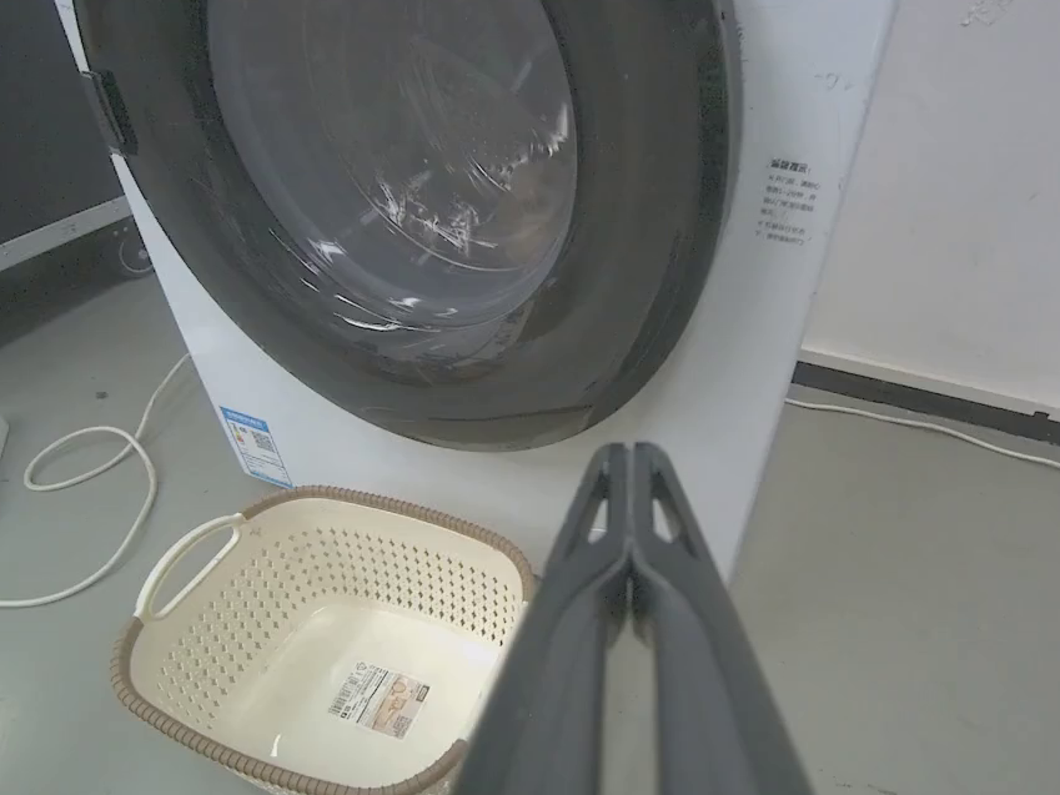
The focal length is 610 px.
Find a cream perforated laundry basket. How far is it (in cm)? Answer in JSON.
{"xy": [310, 667], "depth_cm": 60.2}
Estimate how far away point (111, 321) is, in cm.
109.9
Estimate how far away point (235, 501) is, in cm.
77.1
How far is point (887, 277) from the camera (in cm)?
86.8
